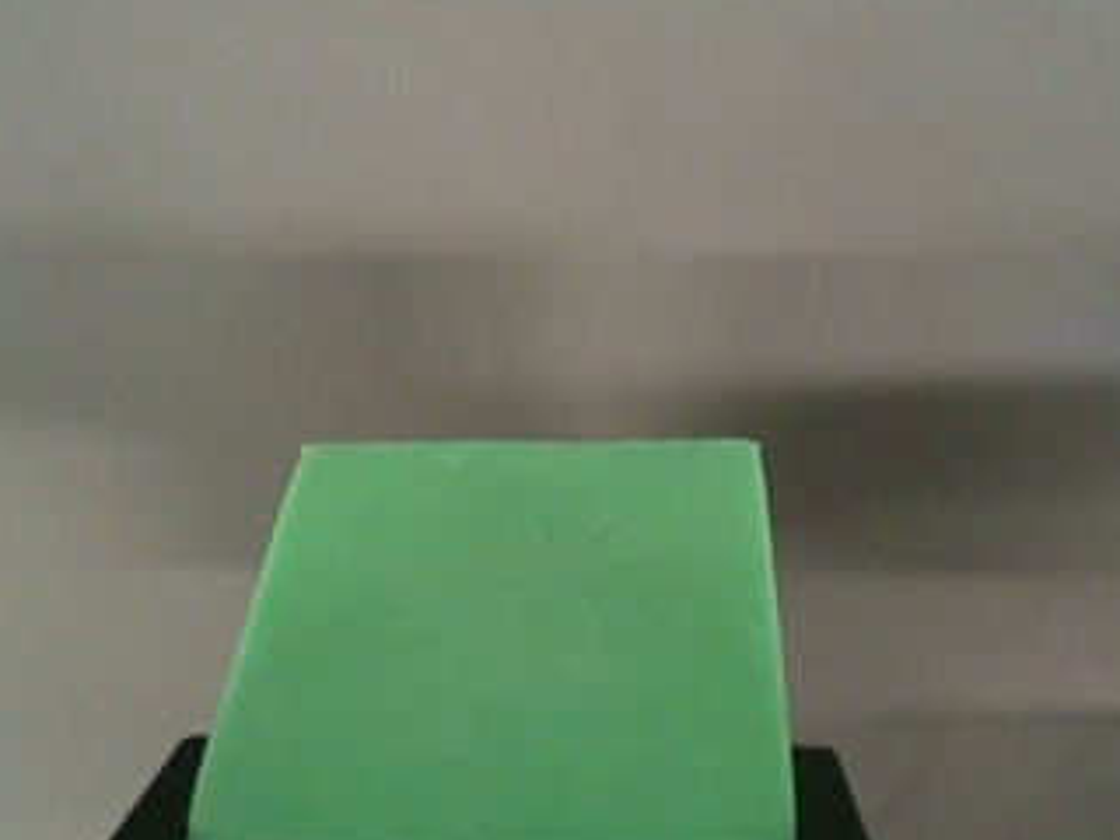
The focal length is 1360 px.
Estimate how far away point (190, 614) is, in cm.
29.7
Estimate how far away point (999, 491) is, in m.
0.270
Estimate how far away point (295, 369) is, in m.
0.257
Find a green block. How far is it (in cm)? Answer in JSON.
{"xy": [491, 810], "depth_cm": 13.3}
